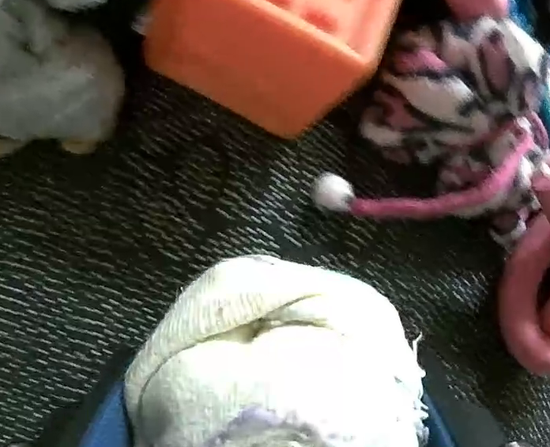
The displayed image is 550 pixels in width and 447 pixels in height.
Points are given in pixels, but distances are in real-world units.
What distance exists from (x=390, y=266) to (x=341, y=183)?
0.03 metres

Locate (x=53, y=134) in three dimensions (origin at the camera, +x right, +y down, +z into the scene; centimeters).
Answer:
(-6.6, -2.7, 13.4)

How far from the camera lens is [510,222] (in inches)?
6.14

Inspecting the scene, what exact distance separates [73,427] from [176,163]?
3.45 inches

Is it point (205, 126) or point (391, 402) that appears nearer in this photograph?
point (391, 402)

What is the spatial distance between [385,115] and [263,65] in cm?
4.4

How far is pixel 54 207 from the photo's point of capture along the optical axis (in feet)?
0.45

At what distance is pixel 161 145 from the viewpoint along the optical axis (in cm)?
14.9

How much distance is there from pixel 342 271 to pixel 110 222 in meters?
0.07

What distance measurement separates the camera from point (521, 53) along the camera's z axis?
0.420 feet

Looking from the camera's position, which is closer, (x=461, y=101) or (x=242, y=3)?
(x=242, y=3)

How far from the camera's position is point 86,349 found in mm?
133

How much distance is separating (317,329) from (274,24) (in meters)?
0.07

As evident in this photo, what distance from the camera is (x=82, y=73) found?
12.2cm

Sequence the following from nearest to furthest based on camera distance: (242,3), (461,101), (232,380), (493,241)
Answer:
1. (232,380)
2. (242,3)
3. (461,101)
4. (493,241)

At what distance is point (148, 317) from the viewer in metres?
0.14

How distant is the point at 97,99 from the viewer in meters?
0.13

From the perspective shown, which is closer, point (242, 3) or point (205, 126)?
point (242, 3)

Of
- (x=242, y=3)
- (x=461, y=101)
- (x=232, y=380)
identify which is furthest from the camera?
(x=461, y=101)

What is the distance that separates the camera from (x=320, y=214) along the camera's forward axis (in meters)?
0.16

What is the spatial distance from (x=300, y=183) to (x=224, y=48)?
51 millimetres

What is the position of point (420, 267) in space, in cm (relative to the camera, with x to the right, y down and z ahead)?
(5.0, 1.5, 16.1)

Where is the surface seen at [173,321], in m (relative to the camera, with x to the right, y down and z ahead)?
(-0.021, 0.021, 0.100)
